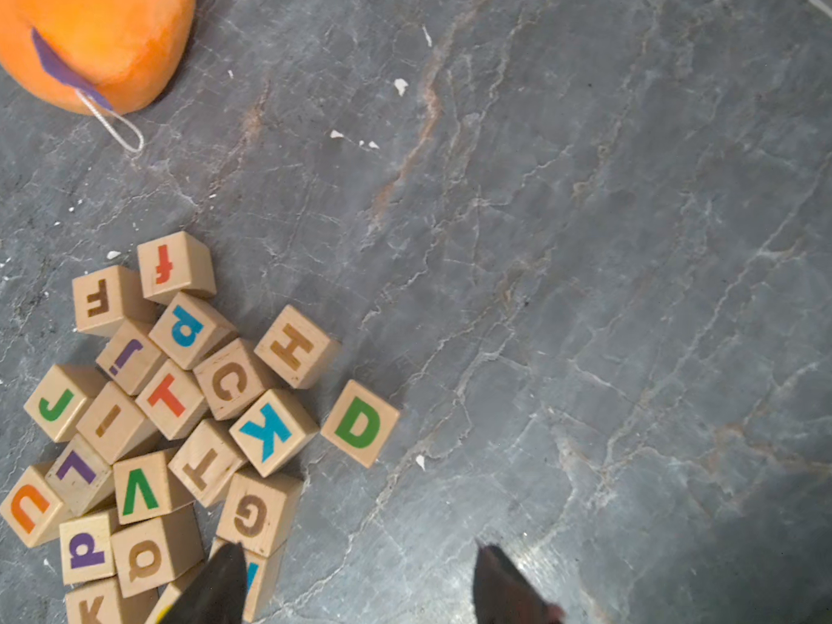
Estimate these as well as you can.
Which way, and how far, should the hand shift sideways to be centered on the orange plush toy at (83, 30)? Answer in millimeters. left by 139
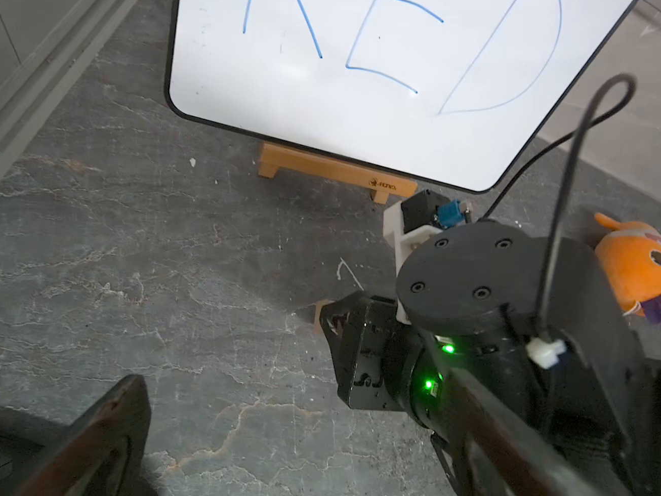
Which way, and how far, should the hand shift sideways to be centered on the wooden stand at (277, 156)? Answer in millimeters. left by 18
